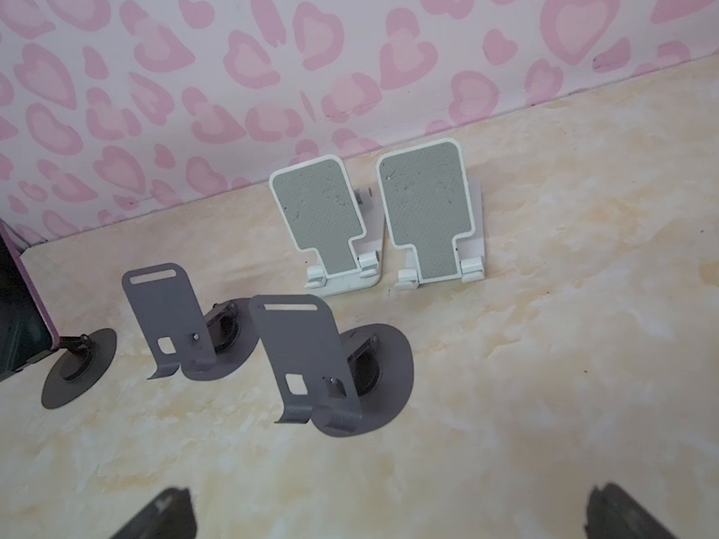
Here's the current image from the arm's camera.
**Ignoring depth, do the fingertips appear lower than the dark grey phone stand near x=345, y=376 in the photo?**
yes

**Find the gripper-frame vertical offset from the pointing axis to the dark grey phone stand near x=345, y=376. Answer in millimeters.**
81 millimeters down

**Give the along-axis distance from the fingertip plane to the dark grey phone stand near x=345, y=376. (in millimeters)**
137 millimeters

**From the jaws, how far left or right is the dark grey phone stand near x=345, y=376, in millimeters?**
21 millimeters to the left

